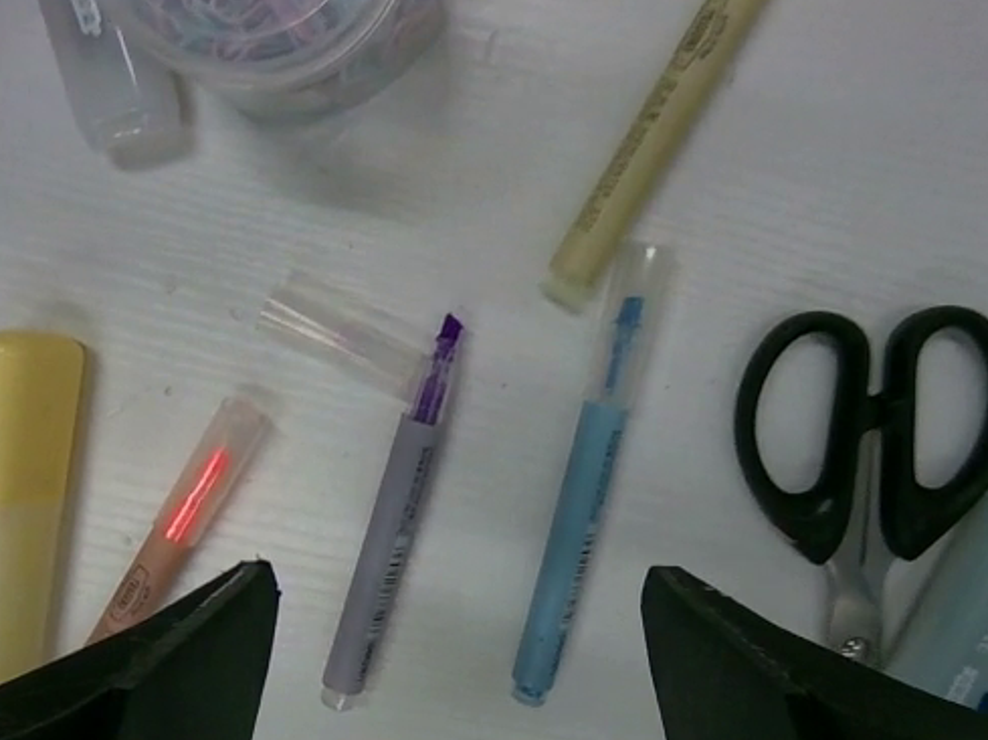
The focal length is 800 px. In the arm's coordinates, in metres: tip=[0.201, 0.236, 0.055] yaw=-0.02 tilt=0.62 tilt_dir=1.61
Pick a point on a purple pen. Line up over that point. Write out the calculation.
Purple pen: at (392, 524)
Going straight down, the gripper lands at: (468, 503)
Error right in the picture ≈ -0.019 m
Error up in the picture ≈ -0.005 m
Picture right, in the arm's axes = (cos(yaw), sin(yaw)) = (cos(-0.02), sin(-0.02)) = (1.000, -0.020)
Picture up, in the arm's axes = (-sin(yaw), cos(yaw)) = (0.020, 1.000)
Move = error right × picture right + error up × picture up = -0.019 × (1.000, -0.020) + (-0.005) × (0.020, 1.000) = (-0.019, -0.005) m
Target = tip + move = (0.201, 0.236) + (-0.019, -0.005) = (0.182, 0.231) m
Length of the move = √((-0.019)² + (-0.005)²) = 0.01965 m
Lined up before moving (within 0.02 m)? 0.01965 < 0.02, so yes
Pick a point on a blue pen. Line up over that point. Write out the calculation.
Blue pen: at (639, 278)
Going straight down, the gripper lands at: (468, 503)
Error right in the picture ≈ 0.041 m
Error up in the picture ≈ 0.055 m
Picture right, in the arm's axes = (cos(yaw), sin(yaw)) = (cos(-0.02), sin(-0.02)) = (1.000, -0.020)
Picture up, in the arm's axes = (-sin(yaw), cos(yaw)) = (0.020, 1.000)
Move = error right × picture right + error up × picture up = 0.041 × (1.000, -0.020) + 0.055 × (0.020, 1.000) = (0.042, 0.054) m
Target = tip + move = (0.201, 0.236) + (0.042, 0.054) = (0.243, 0.290) m
Length of the move = √(0.042² + 0.054²) = 0.068 m
Lined up before moving (within 0.02 m)? 0.068 ≥ 0.02, so no
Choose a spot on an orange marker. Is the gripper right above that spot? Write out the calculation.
Orange marker: at (235, 433)
Going straight down, the gripper lands at: (468, 503)
Error right in the picture ≈ -0.058 m
Error up in the picture ≈ 0.018 m
Picture right, in the arm's axes = (cos(yaw), sin(yaw)) = (cos(-0.02), sin(-0.02)) = (1.000, -0.020)
Picture up, in the arm's axes = (-sin(yaw), cos(yaw)) = (0.020, 1.000)
Move = error right × picture right + error up × picture up = -0.058 × (1.000, -0.020) + 0.018 × (0.020, 1.000) = (-0.058, 0.019) m
Target = tip + move = (0.201, 0.236) + (-0.058, 0.019) = (0.143, 0.255) m
Length of the move = √((-0.058)² + 0.019²) = 0.061 m
Lined up (within 0.02 m)? 0.061 ≥ 0.02, so no
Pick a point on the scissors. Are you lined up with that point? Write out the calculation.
Scissors: at (869, 496)
Going straight down, the gripper lands at: (468, 503)
Error right in the picture ≈ 0.099 m
Error up in the picture ≈ 0.002 m
Picture right, in the arm's axes = (cos(yaw), sin(yaw)) = (cos(-0.02), sin(-0.02)) = (1.000, -0.020)
Picture up, in the arm's axes = (-sin(yaw), cos(yaw)) = (0.020, 1.000)
Move = error right × picture right + error up × picture up = 0.099 × (1.000, -0.020) + 0.002 × (0.020, 1.000) = (0.099, 0.000) m
Target = tip + move = (0.201, 0.236) + (0.099, 0.000) = (0.300, 0.236) m
Length of the move = √(0.099² + 0.000²) = 0.099 m
Lined up (within 0.02 m)? 0.099 ≥ 0.02, so no
